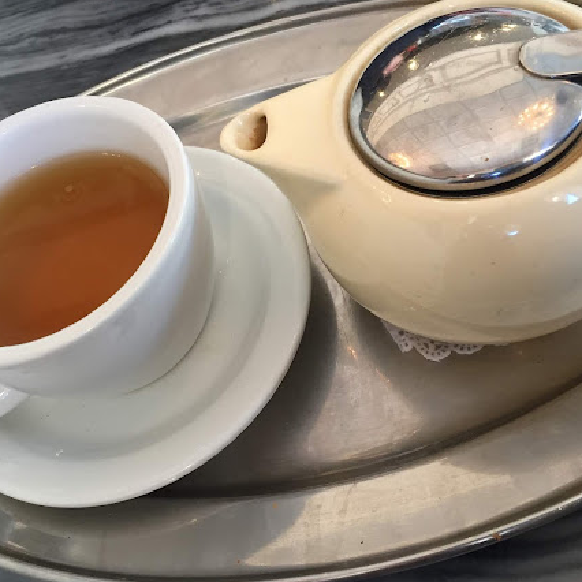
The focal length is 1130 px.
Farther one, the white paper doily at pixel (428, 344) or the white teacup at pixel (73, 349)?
The white paper doily
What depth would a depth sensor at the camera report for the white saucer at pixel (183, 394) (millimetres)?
369 mm
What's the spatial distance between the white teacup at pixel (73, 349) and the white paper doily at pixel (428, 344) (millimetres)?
119 mm
